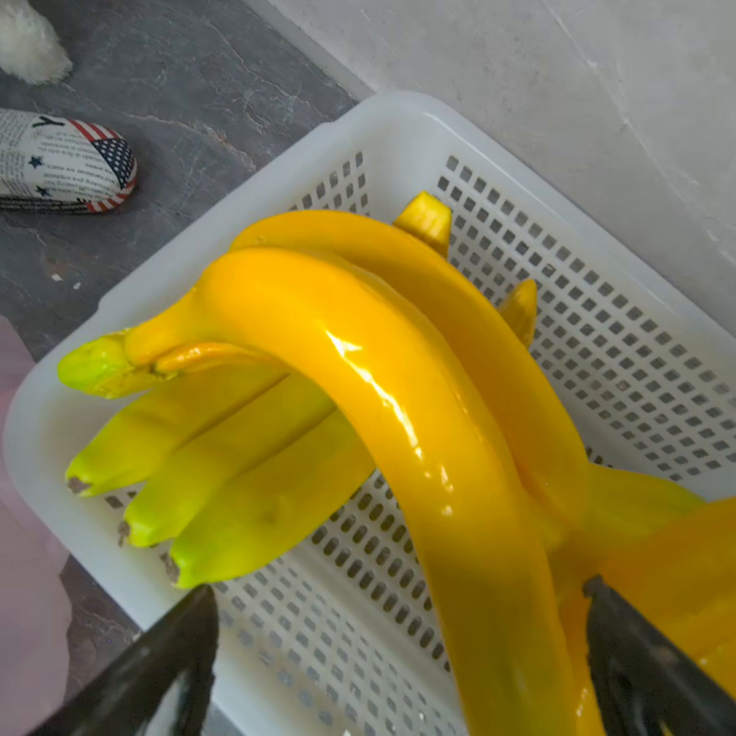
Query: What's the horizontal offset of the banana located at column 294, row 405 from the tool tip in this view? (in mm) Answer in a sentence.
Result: The left-right offset of the banana located at column 294, row 405 with respect to the end effector is 59 mm left.
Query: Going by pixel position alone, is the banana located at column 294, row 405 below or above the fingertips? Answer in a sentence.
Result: The banana located at column 294, row 405 appears above the fingertips in the photo.
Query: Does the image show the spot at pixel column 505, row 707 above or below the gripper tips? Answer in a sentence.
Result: In the image, the spot at pixel column 505, row 707 is below the gripper tips.
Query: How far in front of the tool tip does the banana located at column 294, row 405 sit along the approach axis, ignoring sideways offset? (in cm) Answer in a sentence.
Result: The axial distance from the jaws to the banana located at column 294, row 405 is 11.2 cm.
